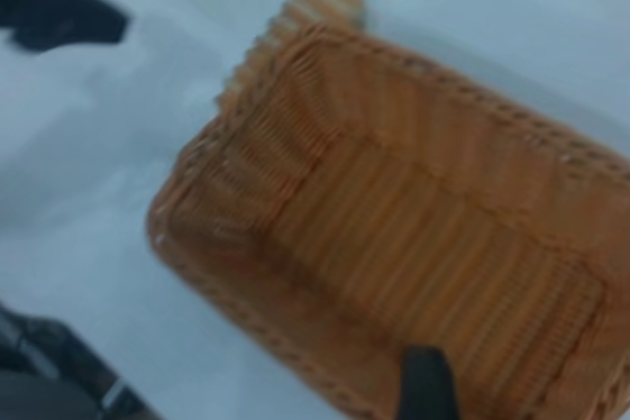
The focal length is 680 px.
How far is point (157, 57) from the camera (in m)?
0.581
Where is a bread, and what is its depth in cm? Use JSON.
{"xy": [306, 10], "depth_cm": 52.3}
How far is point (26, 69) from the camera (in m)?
0.613
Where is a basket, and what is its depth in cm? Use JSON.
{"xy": [418, 239], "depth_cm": 47.2}
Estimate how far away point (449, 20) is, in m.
0.525
